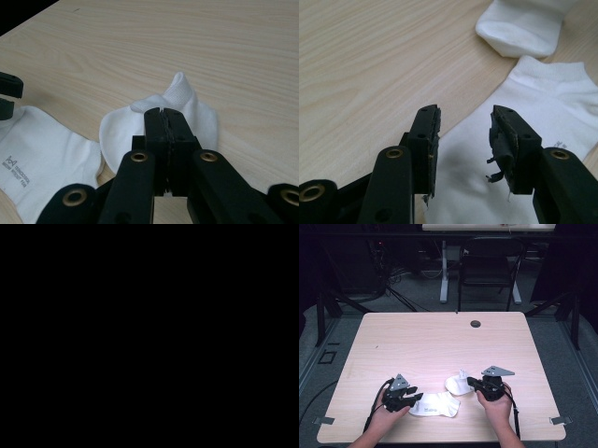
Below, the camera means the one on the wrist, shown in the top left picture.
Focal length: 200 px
When you look at this picture and think about how far things are from the camera, which would you say is nearer, the bunched white cotton sock seen at 198,116 or the spot at 240,15?
A. the bunched white cotton sock seen at 198,116
B. the spot at 240,15
A. the bunched white cotton sock seen at 198,116
Estimate the distance that separates the flat sock seen at 33,161 and the bunched white cotton sock seen at 198,116.
A. 331 mm
B. 168 mm
B. 168 mm
Estimate depth: the flat sock seen at 33,161.
A. 421 mm
B. 291 mm
C. 201 mm
C. 201 mm
Is the spot at 164,47 further away from the camera than the spot at 287,132?
A. Yes
B. No
A. Yes
Do you think the spot at 194,183 or the spot at 265,154 is closer to the camera?
A. the spot at 194,183
B. the spot at 265,154
A. the spot at 194,183
What depth does the camera see the spot at 77,114 at?
A. 1065 mm
B. 232 mm
C. 497 mm
B. 232 mm
What distance is the spot at 2,79 from the camera at?
A. 126 mm
B. 205 mm
B. 205 mm
